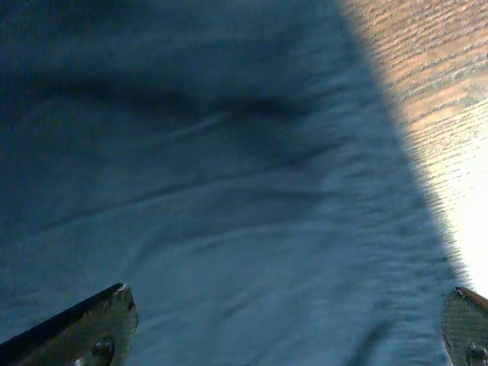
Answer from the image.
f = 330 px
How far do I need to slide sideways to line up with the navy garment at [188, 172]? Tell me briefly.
2.2 in to the left.

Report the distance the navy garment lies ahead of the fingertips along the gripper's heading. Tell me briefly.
The navy garment: 3.6 in.

